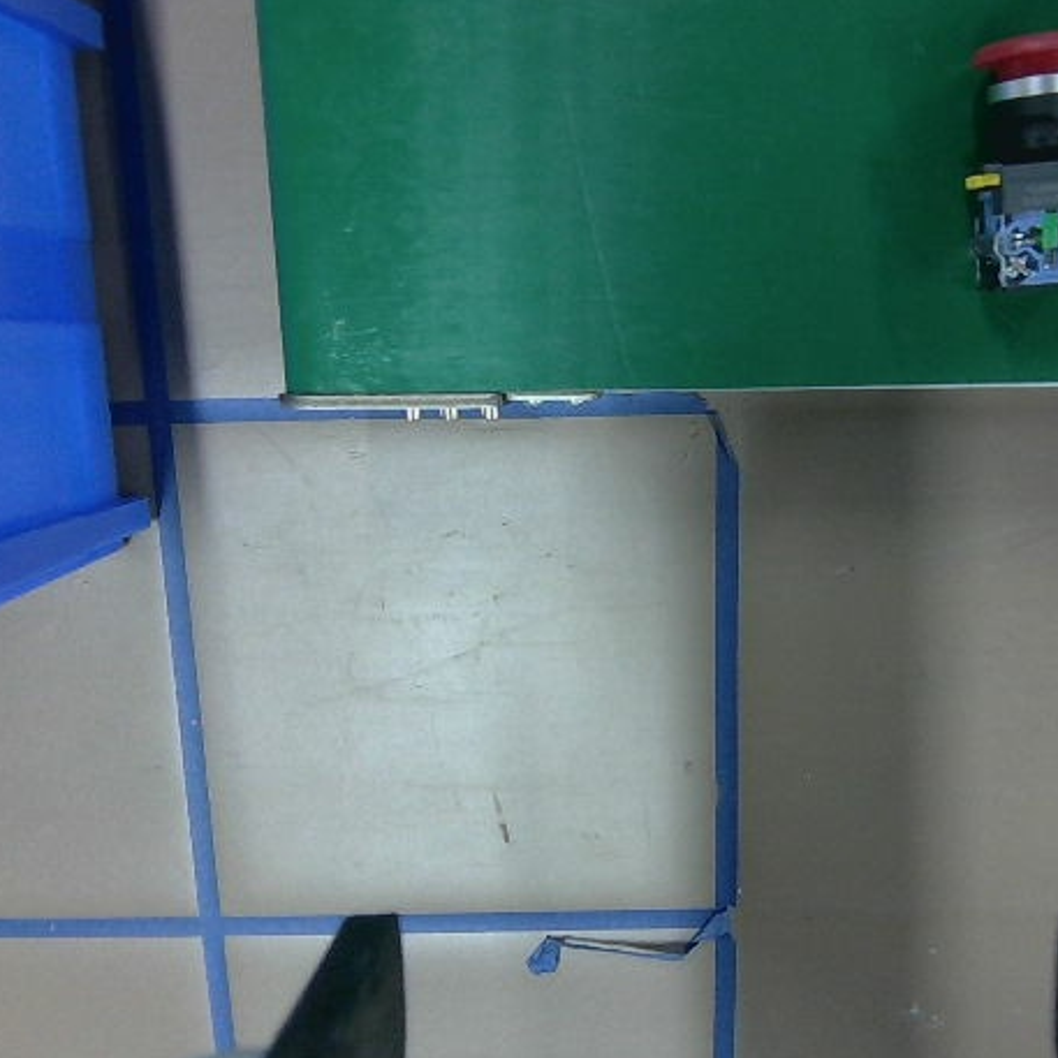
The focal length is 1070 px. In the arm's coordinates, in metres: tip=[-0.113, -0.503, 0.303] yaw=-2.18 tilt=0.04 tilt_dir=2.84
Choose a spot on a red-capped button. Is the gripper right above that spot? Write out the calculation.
Red-capped button: pixel (1054, 49)
Where the gripper would land: (680, 571)
Error right in the image ≈ 0.118 m
Error up in the image ≈ 0.184 m
Image right, in the arm's axes = (cos(yaw), sin(yaw)) = (cos(-2.18), sin(-2.18)) = (-0.572, -0.820)
Image up, in the arm's axes = (-sin(yaw), cos(yaw)) = (0.820, -0.572)
Move = error right * image right + error up * image up = 0.118 * (-0.572, -0.820) + 0.184 * (0.820, -0.572) = (0.083, -0.202) m
Target = tip + move = (-0.113, -0.503) + (0.083, -0.202) = (-0.030, -0.705) m
Distance to move = sqrt(0.083^2 + (-0.202)^2) = 0.218 m
Lined up (within 0.02 m)? 0.218 >= 0.02, so no
